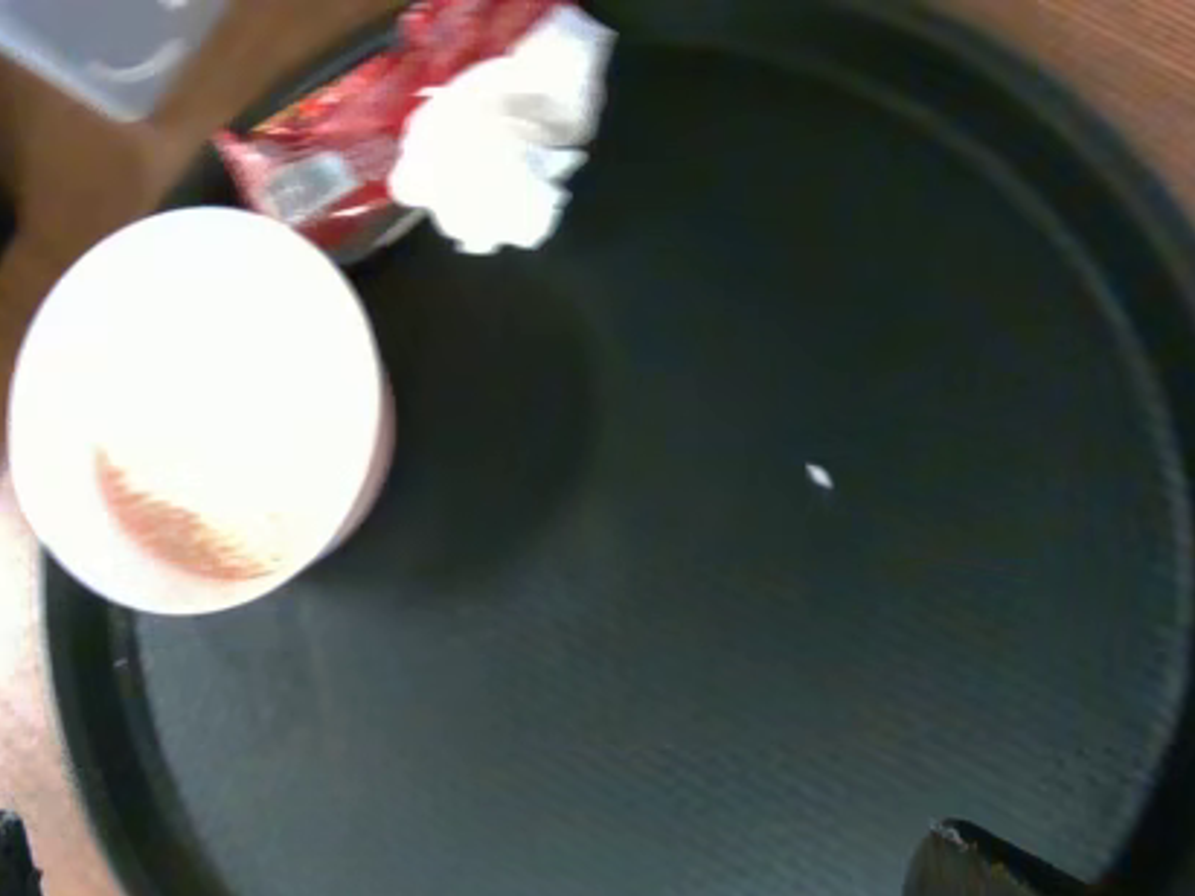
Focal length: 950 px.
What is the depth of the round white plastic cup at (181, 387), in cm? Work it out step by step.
True span: about 12.1 cm
Opposite edges: (108, 240), (281, 586)
Span in the image = sqrt((281 - 108)^2 + (586 - 240)^2) = 387 px
Distance = focal length * true span / span in the image = 950 * 12.1 / 387 = 29.7 cm
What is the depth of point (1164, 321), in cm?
24.6
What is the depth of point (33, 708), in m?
0.343
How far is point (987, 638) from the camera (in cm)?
26.1
